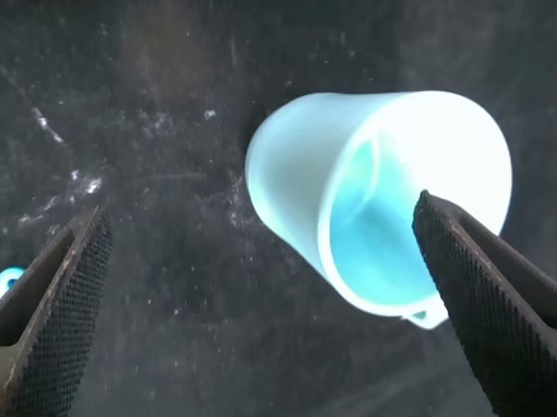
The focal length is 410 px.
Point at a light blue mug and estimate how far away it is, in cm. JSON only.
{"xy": [348, 151], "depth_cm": 12.4}
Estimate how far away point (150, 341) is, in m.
0.232
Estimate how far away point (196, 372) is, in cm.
24.8
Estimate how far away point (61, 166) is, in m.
0.189
